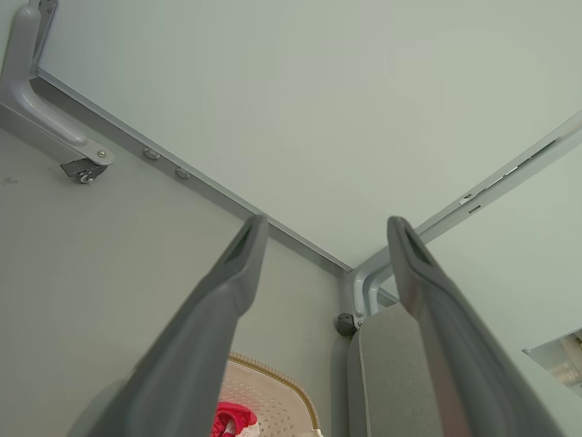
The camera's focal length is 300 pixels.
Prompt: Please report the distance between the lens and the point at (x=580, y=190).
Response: around 27.2 in

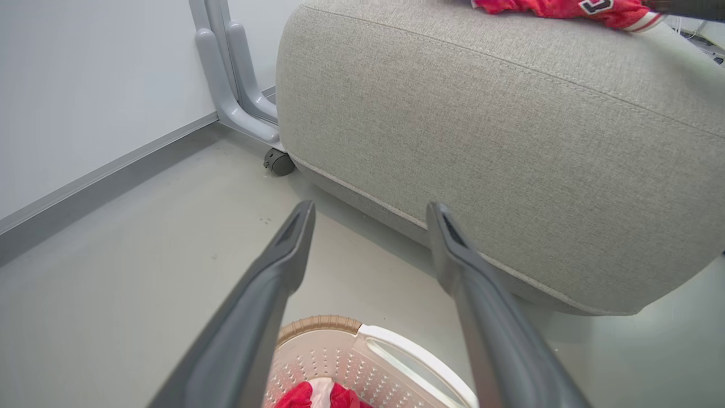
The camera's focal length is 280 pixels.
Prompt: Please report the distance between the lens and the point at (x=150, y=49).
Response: around 16.5 in

